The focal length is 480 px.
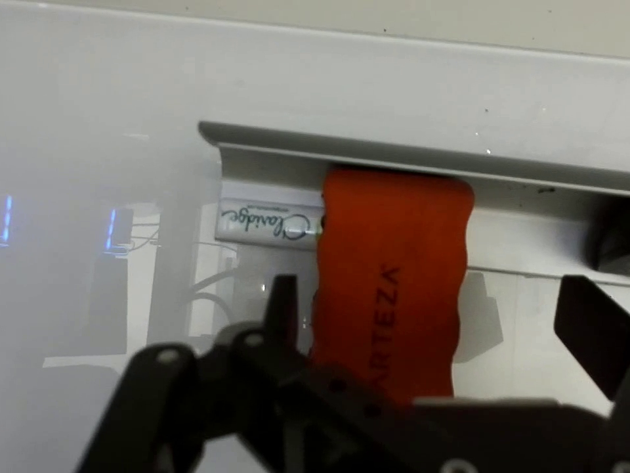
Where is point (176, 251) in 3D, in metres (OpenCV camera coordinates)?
(-0.061, 0.007, 0.218)

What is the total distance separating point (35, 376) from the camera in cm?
21.7

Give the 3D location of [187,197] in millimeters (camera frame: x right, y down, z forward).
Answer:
(-57, -18, 219)

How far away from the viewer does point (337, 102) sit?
21.9cm

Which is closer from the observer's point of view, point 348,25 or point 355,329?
point 355,329

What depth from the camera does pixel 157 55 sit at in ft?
0.733

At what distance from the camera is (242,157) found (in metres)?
0.185

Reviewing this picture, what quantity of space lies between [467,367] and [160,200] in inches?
6.18

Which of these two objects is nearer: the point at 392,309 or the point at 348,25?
the point at 392,309

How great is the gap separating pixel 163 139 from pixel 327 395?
6.57 inches

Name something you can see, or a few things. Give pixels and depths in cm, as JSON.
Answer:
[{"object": "tray", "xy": [266, 139], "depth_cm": 15.2}]

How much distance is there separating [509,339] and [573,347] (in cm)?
7.0

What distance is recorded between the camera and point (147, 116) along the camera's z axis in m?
0.222

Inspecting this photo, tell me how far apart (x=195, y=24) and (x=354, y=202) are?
12.1 cm

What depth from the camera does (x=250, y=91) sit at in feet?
0.724

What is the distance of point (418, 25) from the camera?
0.222m

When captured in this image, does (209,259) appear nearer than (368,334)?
No

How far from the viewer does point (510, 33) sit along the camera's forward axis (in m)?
0.221
